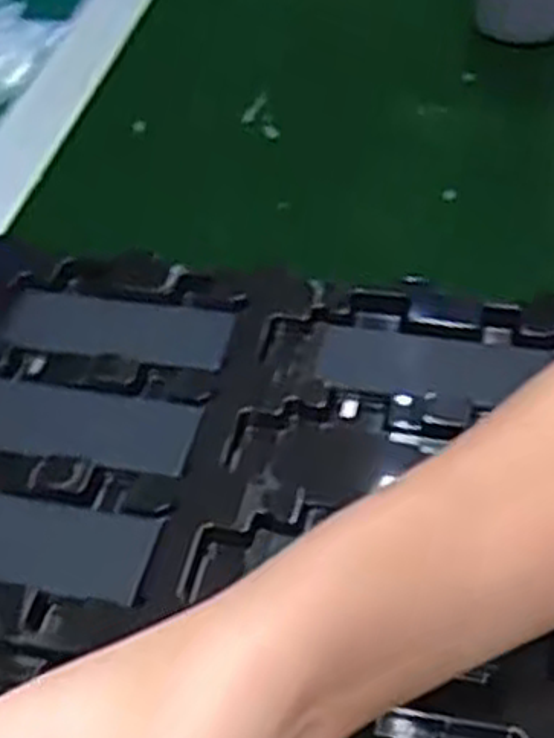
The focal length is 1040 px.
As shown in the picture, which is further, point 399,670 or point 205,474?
point 205,474

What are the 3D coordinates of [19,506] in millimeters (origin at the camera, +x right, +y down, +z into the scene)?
(-90, 48, 359)

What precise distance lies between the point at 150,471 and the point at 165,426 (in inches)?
0.92

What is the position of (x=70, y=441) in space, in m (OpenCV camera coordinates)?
(-0.076, 0.027, 0.379)

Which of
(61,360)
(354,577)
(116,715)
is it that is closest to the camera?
(116,715)

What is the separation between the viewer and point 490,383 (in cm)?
40.4

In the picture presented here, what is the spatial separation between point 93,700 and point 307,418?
0.18 meters

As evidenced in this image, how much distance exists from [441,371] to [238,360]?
0.262 ft

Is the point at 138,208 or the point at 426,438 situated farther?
the point at 138,208

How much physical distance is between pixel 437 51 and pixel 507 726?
0.48 metres

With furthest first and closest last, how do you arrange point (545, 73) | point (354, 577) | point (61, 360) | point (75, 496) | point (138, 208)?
point (138, 208)
point (545, 73)
point (61, 360)
point (75, 496)
point (354, 577)

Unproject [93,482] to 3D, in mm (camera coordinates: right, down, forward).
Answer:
(-65, 41, 367)

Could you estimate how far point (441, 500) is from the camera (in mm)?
278

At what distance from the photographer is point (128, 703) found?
8.74 inches

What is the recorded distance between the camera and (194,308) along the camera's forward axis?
444mm

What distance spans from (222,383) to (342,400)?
0.05 m

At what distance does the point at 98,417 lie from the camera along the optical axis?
0.39 m

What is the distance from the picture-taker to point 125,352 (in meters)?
0.42

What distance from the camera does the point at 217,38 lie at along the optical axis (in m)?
0.66

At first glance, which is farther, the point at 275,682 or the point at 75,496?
the point at 75,496

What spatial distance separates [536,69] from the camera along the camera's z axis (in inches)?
26.26

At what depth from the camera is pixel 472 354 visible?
16.66 inches
